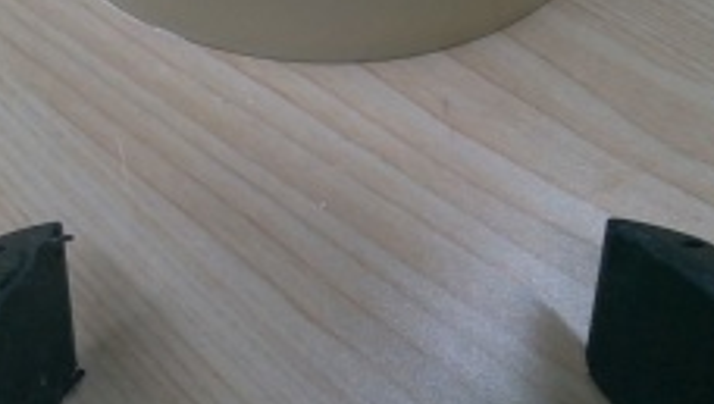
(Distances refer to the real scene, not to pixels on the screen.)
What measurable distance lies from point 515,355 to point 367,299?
2.3 cm

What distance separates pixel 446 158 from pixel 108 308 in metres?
0.063

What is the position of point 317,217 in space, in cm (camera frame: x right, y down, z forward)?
(-0.7, 0.3, 11.4)

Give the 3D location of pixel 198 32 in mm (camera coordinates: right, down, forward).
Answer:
(-30, -32, 127)

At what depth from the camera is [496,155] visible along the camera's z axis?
4.88 inches

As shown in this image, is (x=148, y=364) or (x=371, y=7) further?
(x=371, y=7)

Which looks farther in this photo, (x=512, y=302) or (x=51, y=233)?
(x=512, y=302)

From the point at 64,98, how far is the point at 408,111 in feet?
0.209

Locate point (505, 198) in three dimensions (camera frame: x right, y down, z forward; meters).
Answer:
(0.025, 0.000, 0.120)

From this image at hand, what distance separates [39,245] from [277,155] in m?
0.052

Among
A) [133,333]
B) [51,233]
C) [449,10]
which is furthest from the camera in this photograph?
[449,10]

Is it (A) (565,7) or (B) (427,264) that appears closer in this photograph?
(B) (427,264)

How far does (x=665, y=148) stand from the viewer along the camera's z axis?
128mm

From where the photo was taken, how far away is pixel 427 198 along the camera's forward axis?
11.8 cm

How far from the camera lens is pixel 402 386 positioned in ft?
0.333

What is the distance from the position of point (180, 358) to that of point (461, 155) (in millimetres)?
60

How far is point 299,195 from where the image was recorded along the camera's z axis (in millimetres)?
116

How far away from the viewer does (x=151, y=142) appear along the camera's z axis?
118 millimetres

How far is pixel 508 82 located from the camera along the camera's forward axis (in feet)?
0.434

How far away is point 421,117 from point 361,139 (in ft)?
0.040

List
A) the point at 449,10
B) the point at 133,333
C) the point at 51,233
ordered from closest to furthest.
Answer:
1. the point at 51,233
2. the point at 133,333
3. the point at 449,10

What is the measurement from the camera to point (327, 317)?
0.347 ft

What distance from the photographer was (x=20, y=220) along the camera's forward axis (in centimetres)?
10.8
